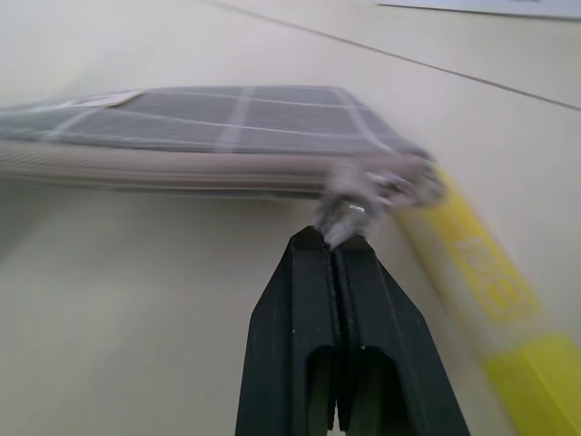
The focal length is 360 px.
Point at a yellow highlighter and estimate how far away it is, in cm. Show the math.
Location: (472, 264)
Edge pixels: (464, 326), (530, 288)
Apparent size = sqrt((530 - 464)^2 + (326 - 288)^2) = 76 px
Actual size ≈ 2.4 cm
Depth = focal length * actual size / apparent size = 360 * 2.4 / 76 = 11.4 cm
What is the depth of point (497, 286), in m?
0.11
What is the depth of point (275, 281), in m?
0.07
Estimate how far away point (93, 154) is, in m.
0.09
